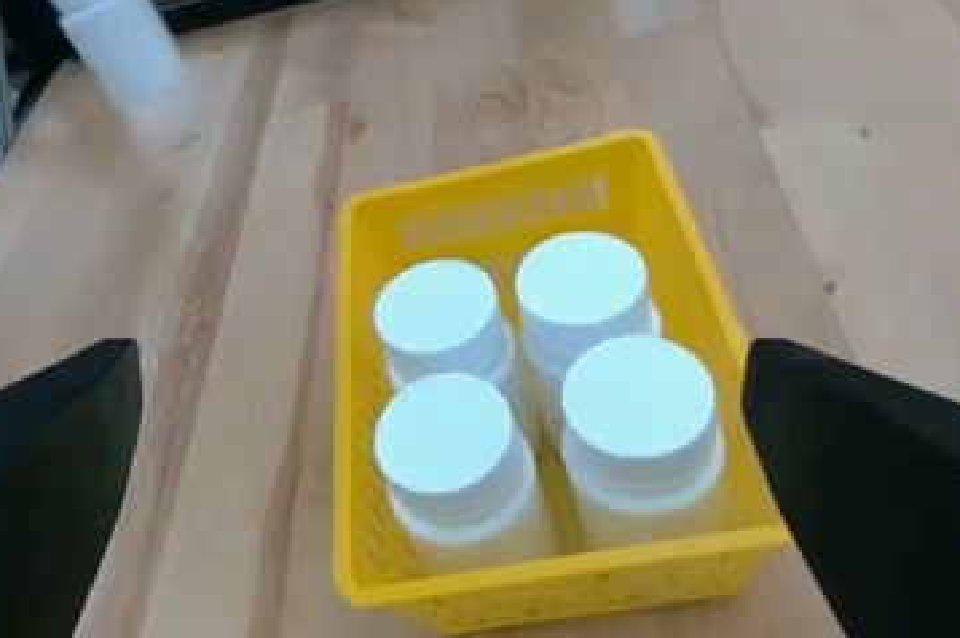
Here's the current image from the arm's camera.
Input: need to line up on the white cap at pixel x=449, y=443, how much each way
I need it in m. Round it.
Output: right: 0.01 m and down: 0.07 m
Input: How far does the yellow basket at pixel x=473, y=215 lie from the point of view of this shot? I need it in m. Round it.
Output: 0.31 m
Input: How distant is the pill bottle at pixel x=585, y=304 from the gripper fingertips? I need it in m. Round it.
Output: 0.13 m
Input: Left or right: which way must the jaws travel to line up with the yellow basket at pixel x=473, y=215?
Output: right
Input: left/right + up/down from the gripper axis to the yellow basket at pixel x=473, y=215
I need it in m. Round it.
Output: right: 0.03 m and down: 0.05 m
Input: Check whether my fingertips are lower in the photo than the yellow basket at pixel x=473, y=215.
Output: yes
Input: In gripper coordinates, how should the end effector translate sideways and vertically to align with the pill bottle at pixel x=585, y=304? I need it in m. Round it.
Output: right: 0.05 m and down: 0.05 m
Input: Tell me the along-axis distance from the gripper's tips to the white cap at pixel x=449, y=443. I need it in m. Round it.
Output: 0.08 m
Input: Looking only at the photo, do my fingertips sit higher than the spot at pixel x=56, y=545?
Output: yes
